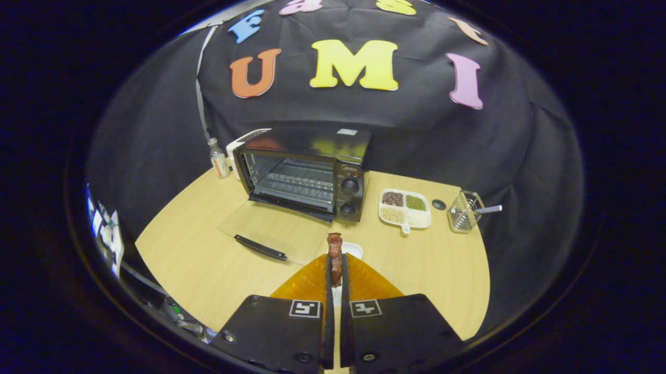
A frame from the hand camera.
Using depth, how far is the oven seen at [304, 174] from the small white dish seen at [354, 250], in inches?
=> 12.3 in.
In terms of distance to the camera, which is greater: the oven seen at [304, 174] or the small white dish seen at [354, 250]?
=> The oven.
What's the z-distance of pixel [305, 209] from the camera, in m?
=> 0.431 m.
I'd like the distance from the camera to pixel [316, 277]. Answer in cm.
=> 9.6 cm.
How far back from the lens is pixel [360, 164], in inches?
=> 12.0 in.
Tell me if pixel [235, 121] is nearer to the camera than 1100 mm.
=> Yes.
